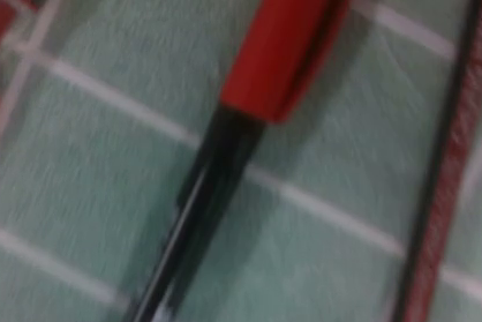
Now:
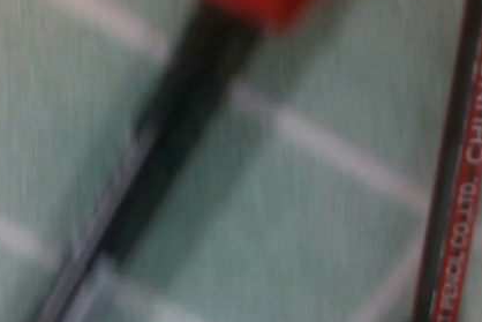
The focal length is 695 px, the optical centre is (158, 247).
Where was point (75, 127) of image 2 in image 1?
[140, 206]
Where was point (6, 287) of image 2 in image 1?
out of view
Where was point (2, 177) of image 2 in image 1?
[87, 245]
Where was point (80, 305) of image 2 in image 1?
out of view
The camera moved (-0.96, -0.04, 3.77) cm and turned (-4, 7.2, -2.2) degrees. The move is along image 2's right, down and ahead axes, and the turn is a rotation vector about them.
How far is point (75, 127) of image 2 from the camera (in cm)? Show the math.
In image 1: (140, 206)
Lens distortion: small
Without the rotation = (140, 206) rotated by (4, -7.2, 2.2) degrees = (54, 154)
Parallax in y = 154 - 127 = 27 px
Pixels from centre = 154 - 247 = -93 px
Depth = (focal length * move down - pixels from centre * move ahead) / parallax = (695 * (-0.04) - (-93) * 3.77) / 27 = (-27.8 - (-350.61)) / 27 = 322.81 / 27 = 12.0 cm
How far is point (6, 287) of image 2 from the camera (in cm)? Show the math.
In image 1: out of view, so can't triangulate
Depth by eye ~ 13.3 cm
